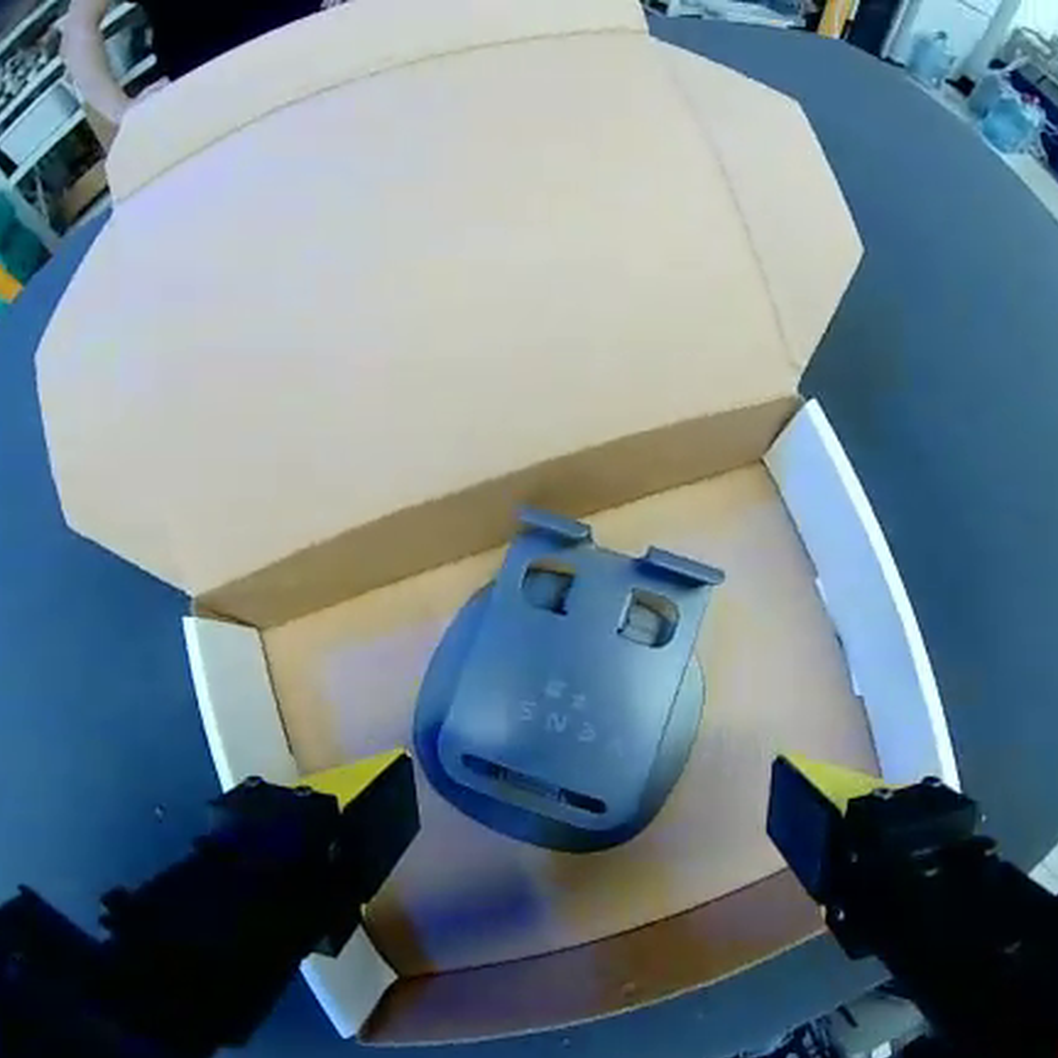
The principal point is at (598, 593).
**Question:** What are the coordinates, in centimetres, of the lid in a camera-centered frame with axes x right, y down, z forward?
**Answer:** (-4.2, -7.4, 10.4)

